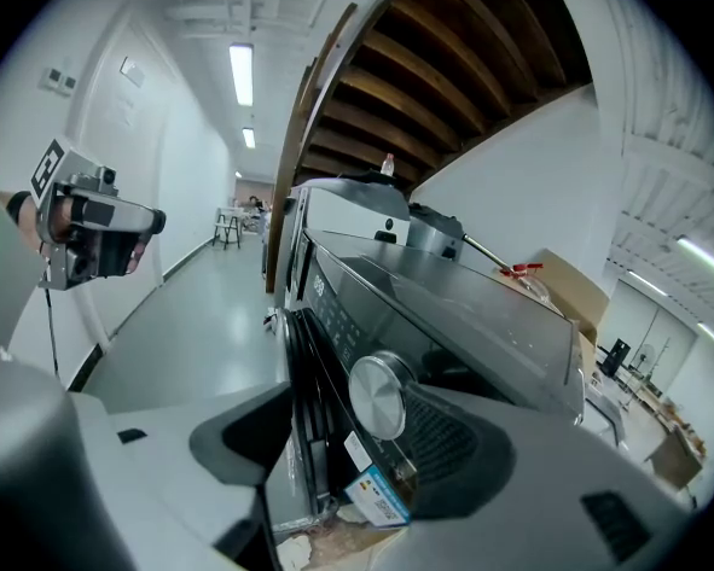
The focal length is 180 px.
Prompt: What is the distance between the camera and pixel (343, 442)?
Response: It's 17.2 centimeters away.

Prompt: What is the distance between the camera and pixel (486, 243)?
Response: It's 126.3 centimeters away.

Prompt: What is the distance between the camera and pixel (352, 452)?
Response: It's 15.6 centimeters away.

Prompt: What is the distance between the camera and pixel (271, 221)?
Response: It's 156.9 centimeters away.

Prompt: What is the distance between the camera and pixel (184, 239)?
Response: It's 185.8 centimeters away.

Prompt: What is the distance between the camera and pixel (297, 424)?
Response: It's 19.4 centimeters away.

